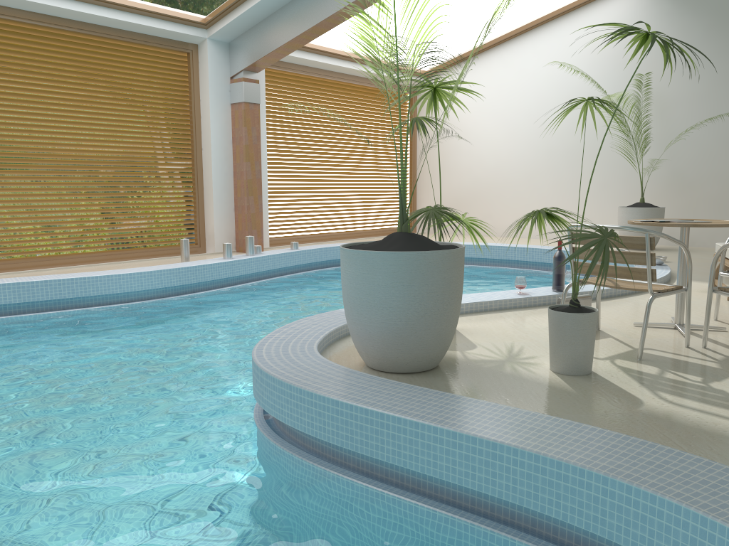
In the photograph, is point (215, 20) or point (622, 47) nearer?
point (215, 20)

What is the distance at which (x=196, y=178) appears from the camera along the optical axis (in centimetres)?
922

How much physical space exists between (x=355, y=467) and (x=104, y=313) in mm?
4288

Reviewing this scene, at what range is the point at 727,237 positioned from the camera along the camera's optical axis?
9675 millimetres

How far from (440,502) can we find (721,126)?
30.6 feet

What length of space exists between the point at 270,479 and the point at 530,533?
1063 millimetres

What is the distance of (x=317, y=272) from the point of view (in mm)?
9130

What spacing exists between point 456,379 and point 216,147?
697 cm

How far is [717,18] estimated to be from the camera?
31.0 feet

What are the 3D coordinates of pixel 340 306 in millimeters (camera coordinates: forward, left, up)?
(6482, 245, -347)

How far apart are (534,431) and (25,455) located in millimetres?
2263

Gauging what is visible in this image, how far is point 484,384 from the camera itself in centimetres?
305

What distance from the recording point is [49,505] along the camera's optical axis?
2431 millimetres

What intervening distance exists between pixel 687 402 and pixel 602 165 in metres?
8.76

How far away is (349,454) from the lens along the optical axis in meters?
2.75

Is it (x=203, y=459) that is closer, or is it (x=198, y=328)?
(x=203, y=459)

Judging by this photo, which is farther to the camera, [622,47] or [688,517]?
[622,47]

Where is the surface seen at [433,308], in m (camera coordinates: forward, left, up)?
(3.10, -0.34, -0.17)

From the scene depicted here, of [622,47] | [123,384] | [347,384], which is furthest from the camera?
[622,47]

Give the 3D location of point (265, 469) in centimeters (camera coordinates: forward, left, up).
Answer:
(273, 43, -85)

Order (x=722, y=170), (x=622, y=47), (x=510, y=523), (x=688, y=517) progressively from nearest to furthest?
1. (x=688, y=517)
2. (x=510, y=523)
3. (x=722, y=170)
4. (x=622, y=47)

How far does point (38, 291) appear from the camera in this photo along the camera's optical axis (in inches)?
242

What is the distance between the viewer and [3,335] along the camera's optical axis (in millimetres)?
5296
